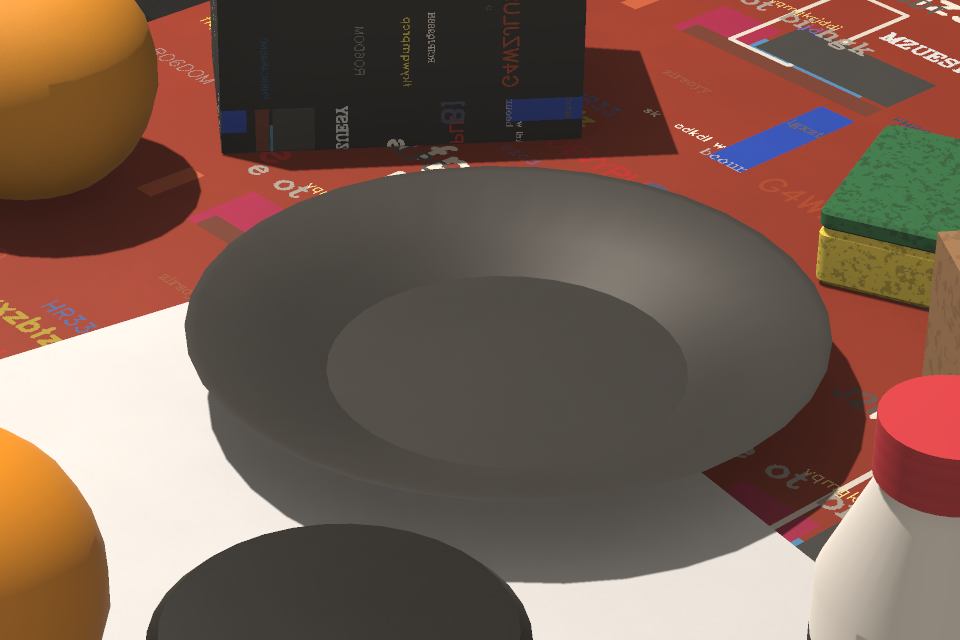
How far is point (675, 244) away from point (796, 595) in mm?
151

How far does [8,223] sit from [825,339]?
251 mm

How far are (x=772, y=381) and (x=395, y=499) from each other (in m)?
0.106

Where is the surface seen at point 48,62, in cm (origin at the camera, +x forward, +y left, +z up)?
(85.7, 12.3, 7.4)

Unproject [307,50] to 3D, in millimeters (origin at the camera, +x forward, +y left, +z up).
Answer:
(913, 53, 82)

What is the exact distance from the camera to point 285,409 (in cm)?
77.8

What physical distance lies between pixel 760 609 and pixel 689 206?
0.169 m

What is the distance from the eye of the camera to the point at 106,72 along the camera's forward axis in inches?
34.09

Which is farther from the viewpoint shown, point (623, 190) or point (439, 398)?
point (623, 190)

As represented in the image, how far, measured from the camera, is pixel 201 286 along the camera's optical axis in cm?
81.9

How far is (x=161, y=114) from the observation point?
0.951 meters

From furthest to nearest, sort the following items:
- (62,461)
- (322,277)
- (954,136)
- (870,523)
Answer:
(954,136)
(322,277)
(62,461)
(870,523)

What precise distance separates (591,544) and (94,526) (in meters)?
0.143

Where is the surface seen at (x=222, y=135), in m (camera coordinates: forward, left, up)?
(0.925, 0.080, 0.057)

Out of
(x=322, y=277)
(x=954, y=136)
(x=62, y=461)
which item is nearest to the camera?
(x=62, y=461)

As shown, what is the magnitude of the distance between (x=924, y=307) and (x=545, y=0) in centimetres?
15.4

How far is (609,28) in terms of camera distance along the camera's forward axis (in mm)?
1010

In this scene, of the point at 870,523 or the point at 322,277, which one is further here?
the point at 322,277

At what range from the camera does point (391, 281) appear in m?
0.849

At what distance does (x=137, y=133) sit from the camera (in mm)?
888

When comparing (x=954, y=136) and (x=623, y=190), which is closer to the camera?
(x=623, y=190)

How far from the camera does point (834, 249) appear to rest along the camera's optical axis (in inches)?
33.75

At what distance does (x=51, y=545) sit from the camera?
0.644 m
